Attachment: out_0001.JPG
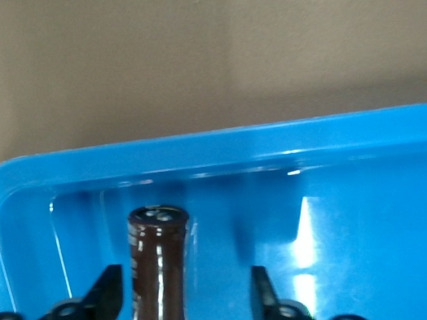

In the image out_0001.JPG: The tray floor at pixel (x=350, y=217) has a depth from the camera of 15.8 cm.
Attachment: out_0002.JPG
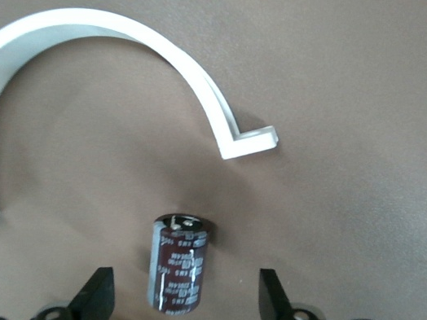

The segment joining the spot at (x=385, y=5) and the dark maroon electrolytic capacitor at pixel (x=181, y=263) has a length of 16.0 cm.
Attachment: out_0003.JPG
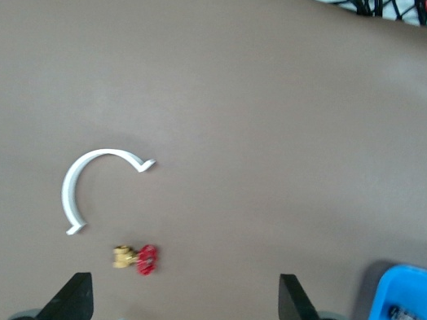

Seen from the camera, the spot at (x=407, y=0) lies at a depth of 54.3 cm.
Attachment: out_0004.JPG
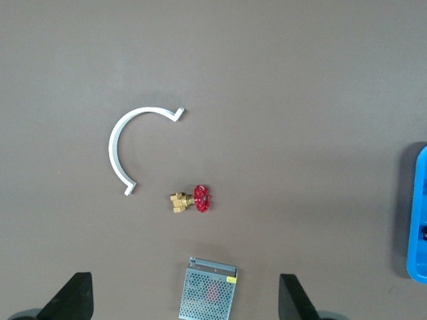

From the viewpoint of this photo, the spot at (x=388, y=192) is 59.7 cm away.
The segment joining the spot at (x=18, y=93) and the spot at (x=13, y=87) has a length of 1.6 cm.
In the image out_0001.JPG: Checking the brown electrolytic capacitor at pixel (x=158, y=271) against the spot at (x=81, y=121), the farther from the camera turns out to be the spot at (x=81, y=121).
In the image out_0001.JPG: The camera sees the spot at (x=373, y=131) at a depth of 12.1 cm.
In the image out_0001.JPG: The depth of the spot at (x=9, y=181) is 13.9 cm.
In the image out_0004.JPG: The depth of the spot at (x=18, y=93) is 62.4 cm.
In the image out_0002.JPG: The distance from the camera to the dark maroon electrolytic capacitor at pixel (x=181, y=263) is 15.7 cm.
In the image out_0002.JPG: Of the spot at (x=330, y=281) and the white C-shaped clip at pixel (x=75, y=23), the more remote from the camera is the spot at (x=330, y=281).
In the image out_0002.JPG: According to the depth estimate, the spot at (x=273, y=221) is 17.7 cm from the camera.
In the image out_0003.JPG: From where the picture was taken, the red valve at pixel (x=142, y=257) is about 52.1 cm away.
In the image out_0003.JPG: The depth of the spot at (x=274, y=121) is 55.3 cm.
